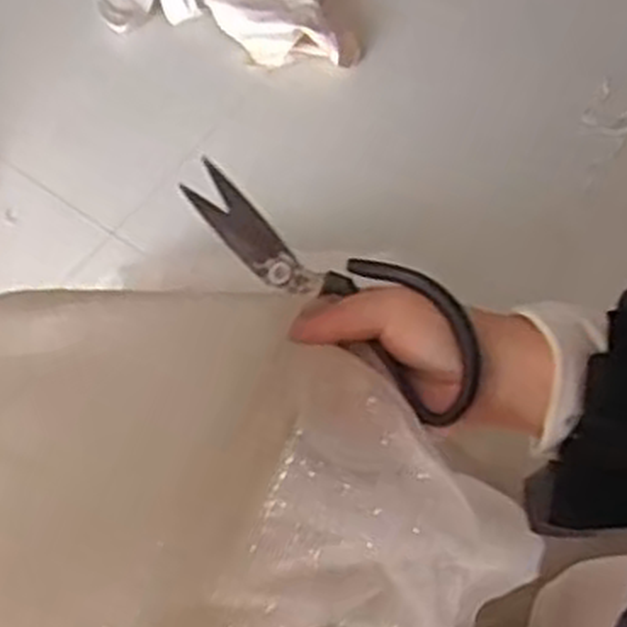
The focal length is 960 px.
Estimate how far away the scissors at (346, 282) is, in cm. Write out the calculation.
Edges: (203, 160), (476, 401)
Actual span parallel to the image plane ≈ 18.3 cm
Apparent span = √((476 - 203)² + (401 - 160)²) = 364 px
Depth = focal length × actual span / apparent span = 960 × 18.3 / 364 = 48.3 cm
